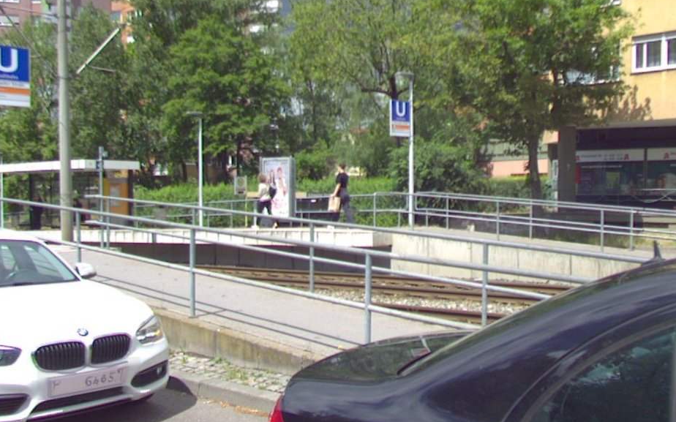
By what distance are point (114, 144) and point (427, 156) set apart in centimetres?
3495

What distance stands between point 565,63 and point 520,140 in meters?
3.95

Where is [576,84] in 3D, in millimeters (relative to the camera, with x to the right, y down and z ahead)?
(8287, -4282, 25075)

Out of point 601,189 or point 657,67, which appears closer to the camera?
point 657,67

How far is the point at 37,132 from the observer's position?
56.8 metres

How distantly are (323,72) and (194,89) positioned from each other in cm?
1705

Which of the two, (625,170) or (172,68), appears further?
(172,68)

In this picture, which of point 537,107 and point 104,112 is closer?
point 537,107

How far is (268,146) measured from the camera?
52105mm

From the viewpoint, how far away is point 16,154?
5550 centimetres

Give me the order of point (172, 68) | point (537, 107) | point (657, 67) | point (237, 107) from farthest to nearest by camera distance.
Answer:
point (172, 68), point (237, 107), point (657, 67), point (537, 107)

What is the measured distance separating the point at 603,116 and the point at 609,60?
4.35m

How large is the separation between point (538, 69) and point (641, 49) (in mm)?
4013

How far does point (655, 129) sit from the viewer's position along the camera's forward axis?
29.2m

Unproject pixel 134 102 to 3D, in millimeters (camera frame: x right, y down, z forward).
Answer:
(-15140, -7897, 54806)

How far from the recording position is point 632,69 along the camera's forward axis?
26324mm

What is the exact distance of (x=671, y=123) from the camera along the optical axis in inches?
1078

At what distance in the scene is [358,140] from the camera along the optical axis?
58.3 metres

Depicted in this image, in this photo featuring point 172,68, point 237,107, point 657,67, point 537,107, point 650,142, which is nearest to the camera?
point 537,107

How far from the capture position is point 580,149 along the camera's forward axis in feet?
102

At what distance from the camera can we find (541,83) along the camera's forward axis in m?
23.2

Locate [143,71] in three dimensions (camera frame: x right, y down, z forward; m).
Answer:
(-14.03, -9.80, 53.13)

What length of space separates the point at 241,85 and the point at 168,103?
9.34m
